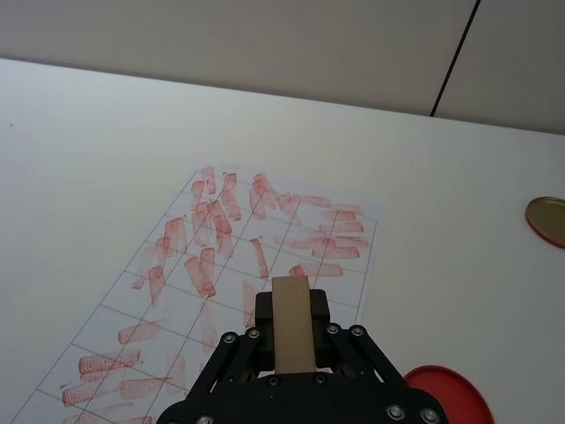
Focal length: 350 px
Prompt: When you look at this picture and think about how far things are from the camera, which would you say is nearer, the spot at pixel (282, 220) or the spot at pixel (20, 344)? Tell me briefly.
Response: The spot at pixel (20, 344).

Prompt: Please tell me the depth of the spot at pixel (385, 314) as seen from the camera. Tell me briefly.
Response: Somewhere near 0.274 m.

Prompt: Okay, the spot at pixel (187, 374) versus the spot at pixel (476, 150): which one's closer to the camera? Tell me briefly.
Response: I'd say the spot at pixel (187, 374).

